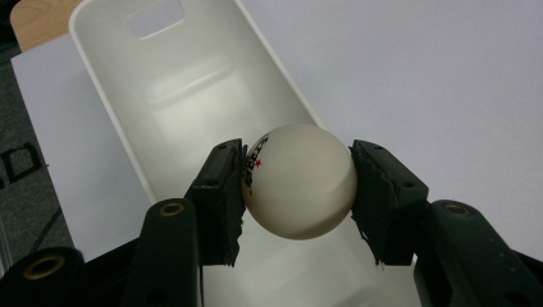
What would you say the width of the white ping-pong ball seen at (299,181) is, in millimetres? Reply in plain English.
Measured across, the white ping-pong ball seen at (299,181) comes to 38 millimetres.

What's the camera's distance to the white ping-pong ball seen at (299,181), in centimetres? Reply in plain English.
Along the camera's viewing axis, the white ping-pong ball seen at (299,181) is 8.6 centimetres out.

